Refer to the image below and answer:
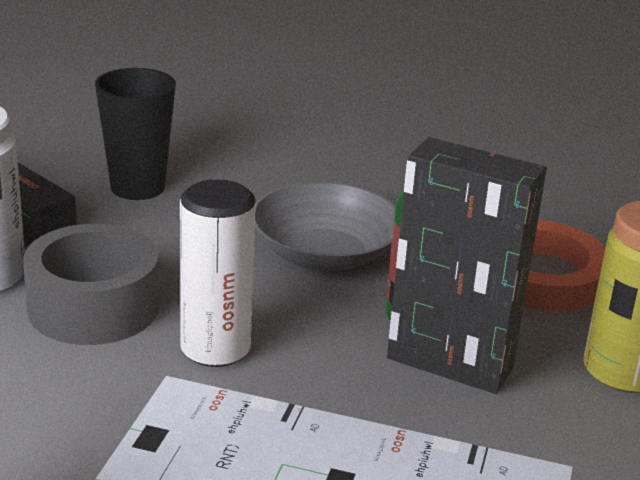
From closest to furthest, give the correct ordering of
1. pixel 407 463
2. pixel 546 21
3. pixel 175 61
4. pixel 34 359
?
pixel 407 463, pixel 34 359, pixel 175 61, pixel 546 21

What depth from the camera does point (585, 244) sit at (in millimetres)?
1038

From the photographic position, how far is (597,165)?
1.233 metres

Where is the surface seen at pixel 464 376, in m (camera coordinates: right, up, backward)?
(0.107, -0.101, -0.888)

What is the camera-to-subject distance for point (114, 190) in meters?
1.117

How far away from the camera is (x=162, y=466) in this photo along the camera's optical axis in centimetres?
79.4

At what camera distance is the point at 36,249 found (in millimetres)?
933

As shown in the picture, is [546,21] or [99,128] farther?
[546,21]

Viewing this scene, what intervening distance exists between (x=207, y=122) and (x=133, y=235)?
1.100 ft

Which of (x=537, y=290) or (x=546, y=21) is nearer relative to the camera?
(x=537, y=290)

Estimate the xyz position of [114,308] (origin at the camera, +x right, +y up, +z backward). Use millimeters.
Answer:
(-154, -51, -899)

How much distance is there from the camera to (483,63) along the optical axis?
1.467 m

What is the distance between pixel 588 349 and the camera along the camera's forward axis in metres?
0.904

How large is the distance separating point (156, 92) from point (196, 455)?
1.393 ft

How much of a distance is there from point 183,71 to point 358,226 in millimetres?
414

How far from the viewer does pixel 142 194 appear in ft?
3.641

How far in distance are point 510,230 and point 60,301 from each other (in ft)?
1.100
